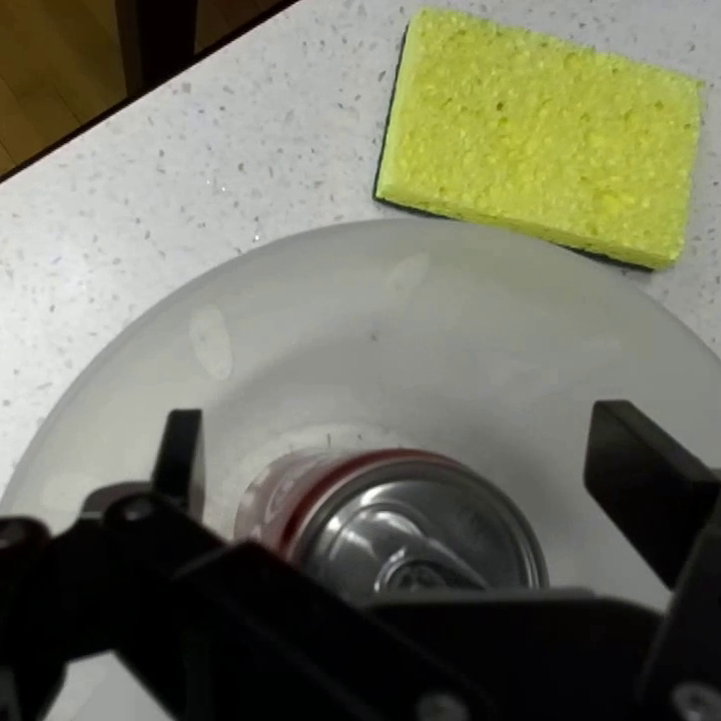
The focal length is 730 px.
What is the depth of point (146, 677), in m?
0.113
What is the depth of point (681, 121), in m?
0.269
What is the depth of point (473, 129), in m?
0.260
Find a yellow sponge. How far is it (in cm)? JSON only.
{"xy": [544, 141], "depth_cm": 26.3}
